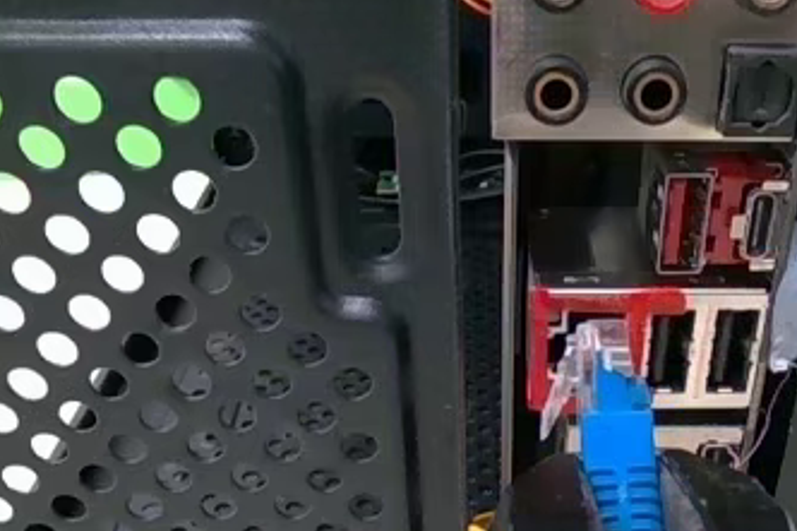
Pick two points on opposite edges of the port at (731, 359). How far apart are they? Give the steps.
Actual size ≈ 1.0 cm
Endpoints: (728, 390), (738, 311)
Apparent size = sqrt((738 - 728)^2 + (390 - 311)^2) = 80 px
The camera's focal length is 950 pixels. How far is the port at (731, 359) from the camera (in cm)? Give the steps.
Depth = focal length * actual size / apparent size = 950 * 1.0 / 80 = 11.9 cm
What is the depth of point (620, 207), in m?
0.124
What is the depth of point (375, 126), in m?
0.101
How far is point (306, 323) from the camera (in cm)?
10.8
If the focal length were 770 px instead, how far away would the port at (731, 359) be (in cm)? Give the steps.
Depth = focal length * actual size / apparent size = 770 * 1.0 / 80 = 9.6 cm
